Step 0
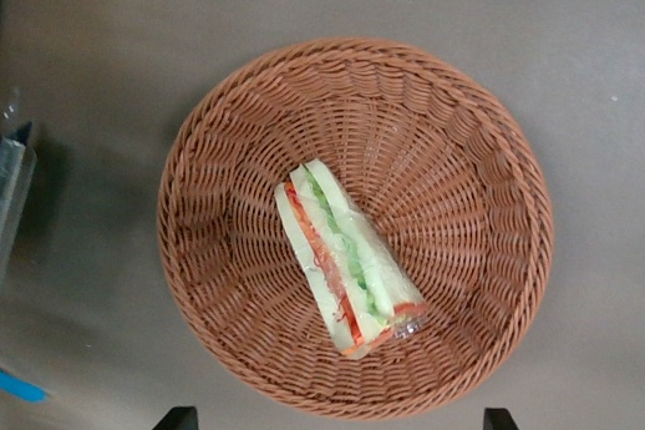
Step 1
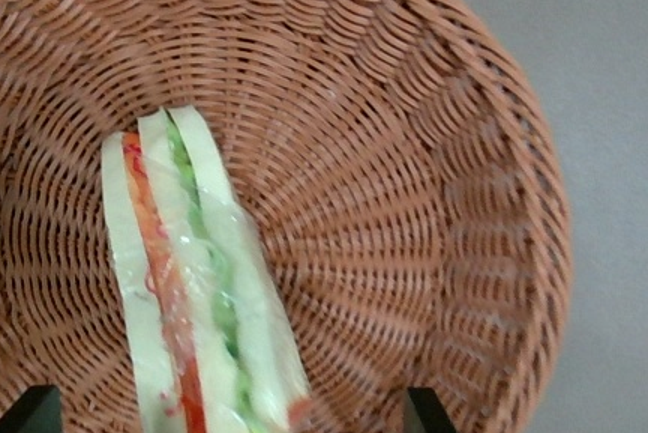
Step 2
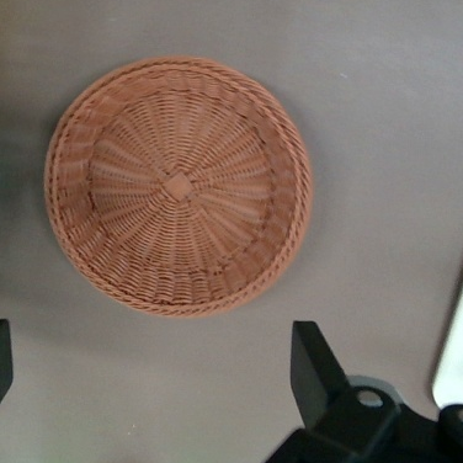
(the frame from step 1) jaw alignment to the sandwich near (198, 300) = 1.5 cm left, 1.5 cm up.
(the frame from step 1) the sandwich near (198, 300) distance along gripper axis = 3.8 cm.
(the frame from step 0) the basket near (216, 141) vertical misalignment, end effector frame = 10.6 cm up.
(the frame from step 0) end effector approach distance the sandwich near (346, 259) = 16.3 cm.
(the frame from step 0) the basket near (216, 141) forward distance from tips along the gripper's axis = 21.3 cm.
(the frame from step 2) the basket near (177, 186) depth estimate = 56.2 cm.
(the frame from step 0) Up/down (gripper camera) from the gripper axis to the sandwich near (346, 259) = Up.
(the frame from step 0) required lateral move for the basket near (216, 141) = Left.
